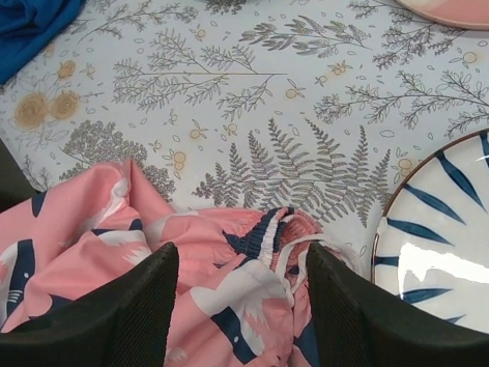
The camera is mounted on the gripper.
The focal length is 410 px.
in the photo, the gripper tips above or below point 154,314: above
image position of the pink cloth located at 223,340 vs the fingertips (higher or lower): lower
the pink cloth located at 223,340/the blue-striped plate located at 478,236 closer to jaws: the pink cloth
